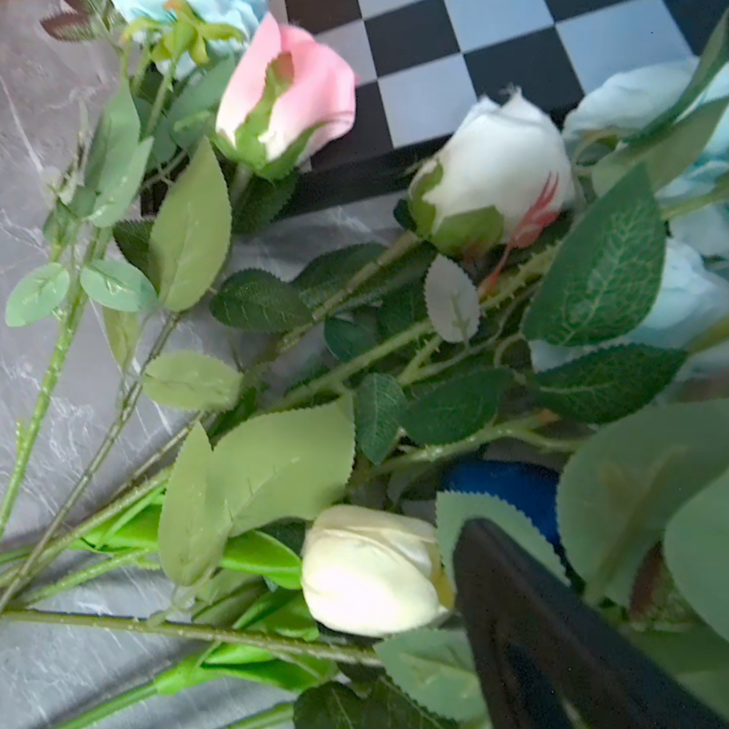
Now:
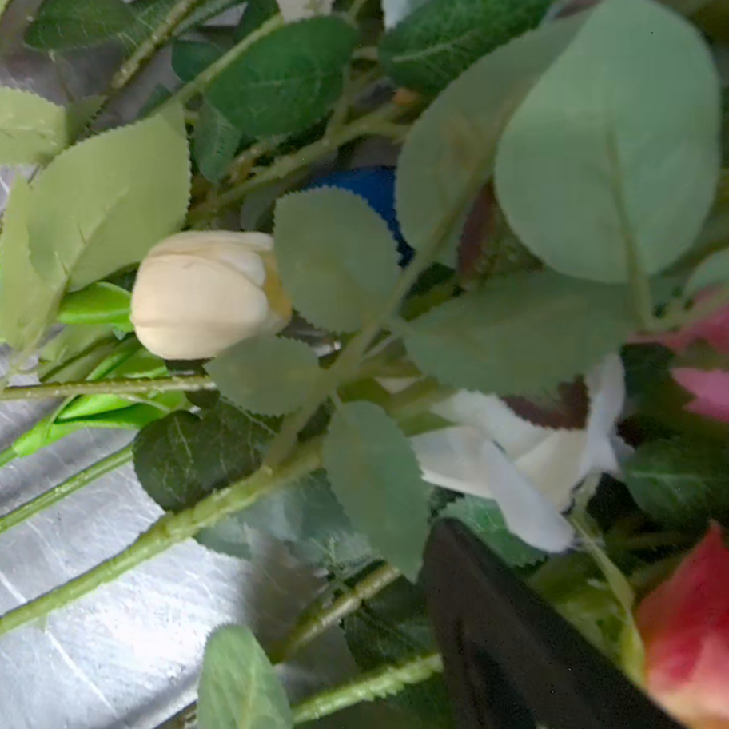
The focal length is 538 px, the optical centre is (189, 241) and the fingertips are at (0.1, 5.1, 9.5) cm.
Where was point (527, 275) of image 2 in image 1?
[694, 630]
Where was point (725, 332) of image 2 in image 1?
out of view
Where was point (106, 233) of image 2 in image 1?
[272, 490]
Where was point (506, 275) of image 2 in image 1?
[673, 623]
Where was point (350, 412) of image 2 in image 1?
out of view
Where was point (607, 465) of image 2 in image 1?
out of view
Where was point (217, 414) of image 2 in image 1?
[381, 697]
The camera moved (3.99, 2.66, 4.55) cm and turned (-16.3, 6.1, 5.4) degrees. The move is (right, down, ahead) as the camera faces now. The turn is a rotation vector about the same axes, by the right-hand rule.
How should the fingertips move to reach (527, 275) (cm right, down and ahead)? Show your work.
Same point in image 1: (694, 630)
Lens distortion: small, but non-square pixels can throw off triangulation
Depth ~ 10.3 cm
Right of the camera = (x - centre x) * depth / focal length = (527 - 189) * 10.3 / 538 = 6.5 cm
Down from the camera = (y - centre y) * depth / focal length = (275 - 241) * 10.3 / 538 = 0.7 cm
Offset = (right, down, depth) - fingertips = (6.5, 0.7, 10.3) - (0.1, 5.1, 9.5) = (6.4, -4.4, 0.8) cm
Between the fingers? no
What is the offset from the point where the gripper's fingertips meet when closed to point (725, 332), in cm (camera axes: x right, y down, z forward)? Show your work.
Same point in image 1: out of view, so can't triangulate
Depth ~ 11.5 cm
Right of the camera ~ 11.5 cm
Down from the camera ~ 1.8 cm
Offset = (right, down, depth) - fingertips = (11.5, 1.8, 11.5) - (0.1, 5.1, 9.5) = (11.4, -3.3, 2.0) cm
Between the fingers? no
